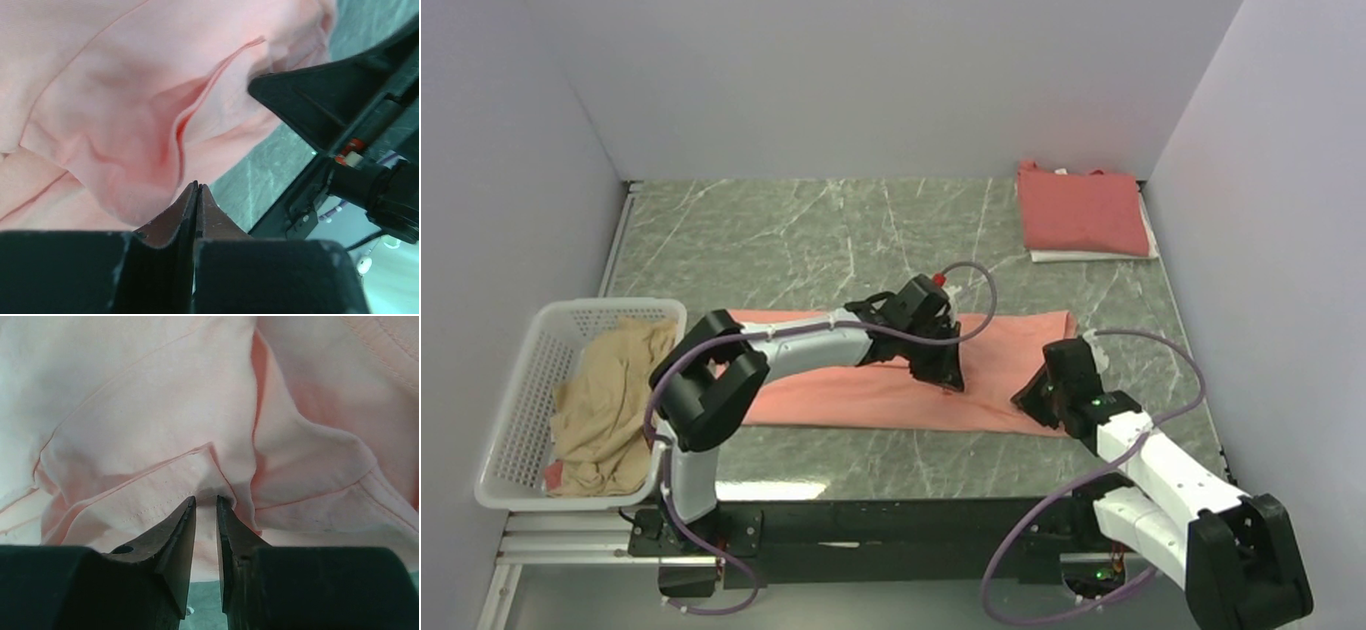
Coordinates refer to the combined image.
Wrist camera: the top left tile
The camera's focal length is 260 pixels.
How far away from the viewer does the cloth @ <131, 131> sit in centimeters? 16.5 cm
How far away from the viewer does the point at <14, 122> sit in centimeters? 12.4 cm
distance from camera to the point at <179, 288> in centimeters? 6.6 cm
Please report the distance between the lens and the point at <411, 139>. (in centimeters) 15.6 cm
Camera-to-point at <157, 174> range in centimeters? 16.9 cm
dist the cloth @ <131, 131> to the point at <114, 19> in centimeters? 6.4 cm
